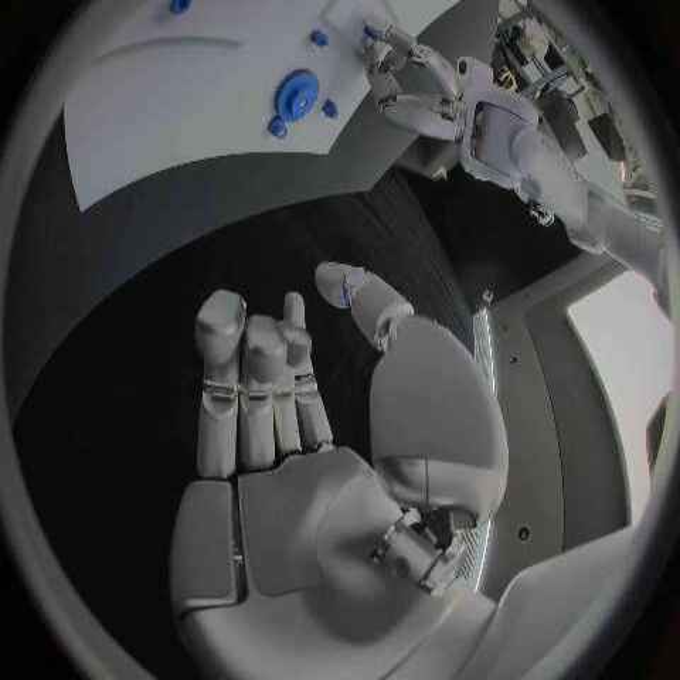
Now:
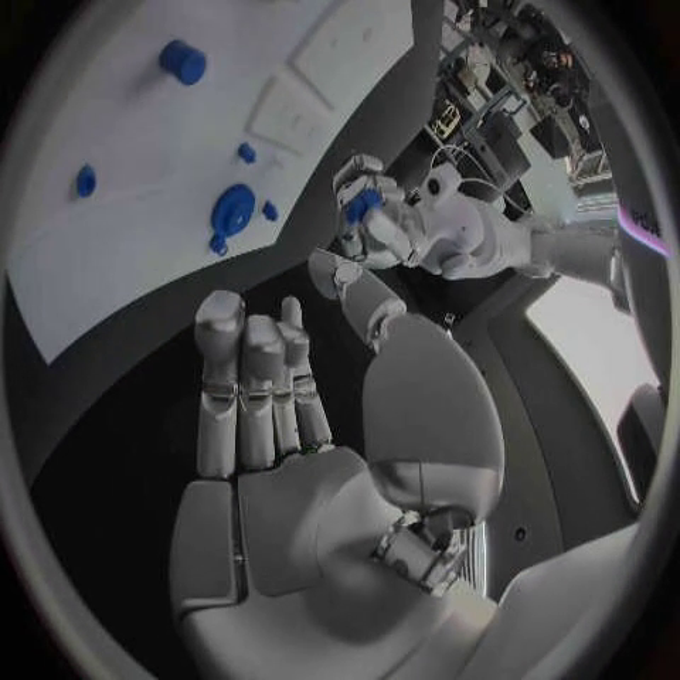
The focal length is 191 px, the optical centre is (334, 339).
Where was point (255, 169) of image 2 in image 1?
[324, 58]
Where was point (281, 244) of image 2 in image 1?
[334, 155]
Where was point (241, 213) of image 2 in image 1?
[305, 98]
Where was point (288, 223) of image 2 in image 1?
[345, 130]
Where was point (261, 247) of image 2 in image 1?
[314, 152]
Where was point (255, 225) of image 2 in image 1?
[314, 123]
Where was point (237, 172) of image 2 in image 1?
[306, 55]
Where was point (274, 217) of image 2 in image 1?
[334, 117]
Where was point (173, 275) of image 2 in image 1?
[228, 148]
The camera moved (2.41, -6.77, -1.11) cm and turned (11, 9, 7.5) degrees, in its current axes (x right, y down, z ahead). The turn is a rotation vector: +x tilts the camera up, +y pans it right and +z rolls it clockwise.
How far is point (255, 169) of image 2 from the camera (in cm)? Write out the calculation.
Match in image 1: (324, 58)
Lens distortion: too large to triangulate
Depth by eye: about 17.9 cm
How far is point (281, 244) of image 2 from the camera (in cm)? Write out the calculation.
Match in image 1: (334, 155)
Lens distortion: too large to triangulate
Depth by eye: about 41.3 cm
